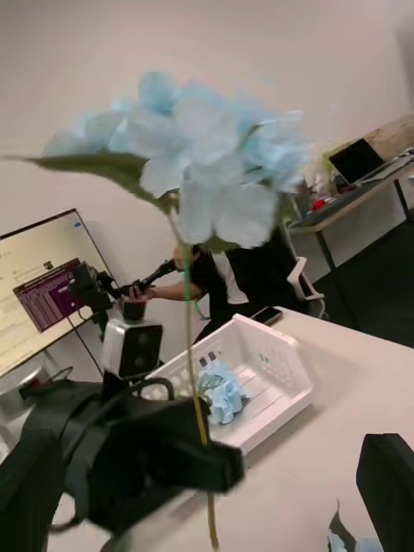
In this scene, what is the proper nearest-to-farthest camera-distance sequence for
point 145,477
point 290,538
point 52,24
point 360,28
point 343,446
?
1. point 145,477
2. point 290,538
3. point 343,446
4. point 52,24
5. point 360,28

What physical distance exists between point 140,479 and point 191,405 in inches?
2.41

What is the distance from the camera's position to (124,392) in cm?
27.4

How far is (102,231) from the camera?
2.108 m

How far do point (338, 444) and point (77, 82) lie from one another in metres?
2.120

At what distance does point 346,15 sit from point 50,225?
8.313 feet

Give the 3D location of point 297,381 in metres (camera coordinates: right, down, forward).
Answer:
(0.178, 0.195, 0.630)

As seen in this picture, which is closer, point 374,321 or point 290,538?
point 290,538

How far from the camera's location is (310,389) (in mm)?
587

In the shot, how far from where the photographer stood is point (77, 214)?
6.524ft

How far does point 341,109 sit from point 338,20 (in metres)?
0.612

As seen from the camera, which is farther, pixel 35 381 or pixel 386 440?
pixel 35 381

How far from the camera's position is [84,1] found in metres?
1.852

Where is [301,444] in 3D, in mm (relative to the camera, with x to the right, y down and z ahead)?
(159, 269, 541)

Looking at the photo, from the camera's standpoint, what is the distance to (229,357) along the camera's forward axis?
0.813 metres

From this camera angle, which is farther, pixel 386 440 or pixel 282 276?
pixel 282 276

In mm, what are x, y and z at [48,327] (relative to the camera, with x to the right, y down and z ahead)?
(-831, 271, 1826)

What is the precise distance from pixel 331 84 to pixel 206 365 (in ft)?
8.170

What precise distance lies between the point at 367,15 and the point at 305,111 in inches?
35.53

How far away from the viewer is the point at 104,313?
102.9 centimetres

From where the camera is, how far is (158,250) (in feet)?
7.341

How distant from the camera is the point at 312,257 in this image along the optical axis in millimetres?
2673

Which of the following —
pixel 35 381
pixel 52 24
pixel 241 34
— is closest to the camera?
pixel 35 381
